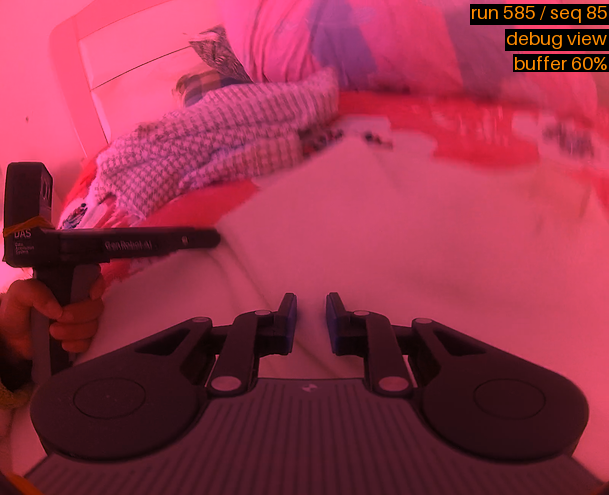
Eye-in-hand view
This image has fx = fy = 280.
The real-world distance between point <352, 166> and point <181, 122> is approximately 25 cm.
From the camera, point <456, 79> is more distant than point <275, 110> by 6 cm.
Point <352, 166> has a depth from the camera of 27 cm.
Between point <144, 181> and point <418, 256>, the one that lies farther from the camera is point <144, 181>.
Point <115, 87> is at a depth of 65 cm.
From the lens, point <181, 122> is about 35 cm away.
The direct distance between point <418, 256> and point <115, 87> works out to 94 cm.
